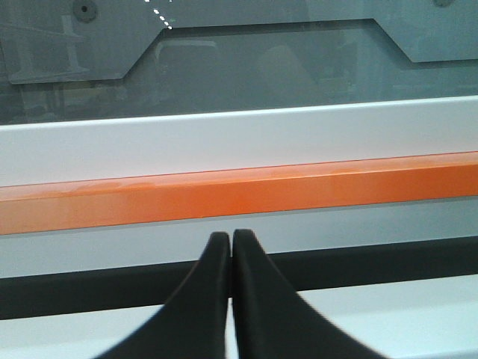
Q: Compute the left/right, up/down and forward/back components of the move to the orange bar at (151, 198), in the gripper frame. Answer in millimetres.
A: It's 46 millimetres to the left, 28 millimetres down and 96 millimetres forward in the gripper's frame.
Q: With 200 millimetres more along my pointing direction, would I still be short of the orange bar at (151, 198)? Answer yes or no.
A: no
